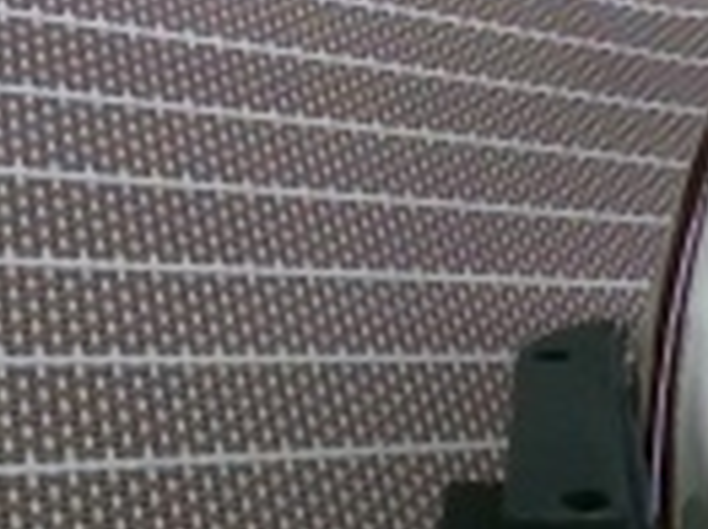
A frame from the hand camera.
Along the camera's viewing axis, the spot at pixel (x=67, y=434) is 13 cm out.
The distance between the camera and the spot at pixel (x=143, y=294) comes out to 15 cm.
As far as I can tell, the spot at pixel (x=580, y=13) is 21 cm from the camera.
